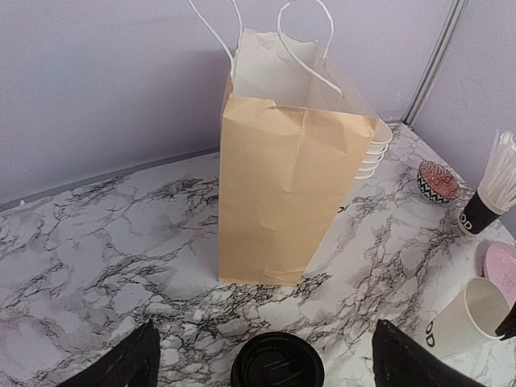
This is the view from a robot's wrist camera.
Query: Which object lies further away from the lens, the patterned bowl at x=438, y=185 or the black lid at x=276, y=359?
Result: patterned bowl
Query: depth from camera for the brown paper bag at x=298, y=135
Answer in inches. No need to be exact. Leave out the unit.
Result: 7
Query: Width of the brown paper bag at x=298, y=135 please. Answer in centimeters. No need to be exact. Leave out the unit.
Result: 11
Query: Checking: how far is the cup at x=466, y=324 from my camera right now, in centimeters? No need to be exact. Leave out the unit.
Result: 22
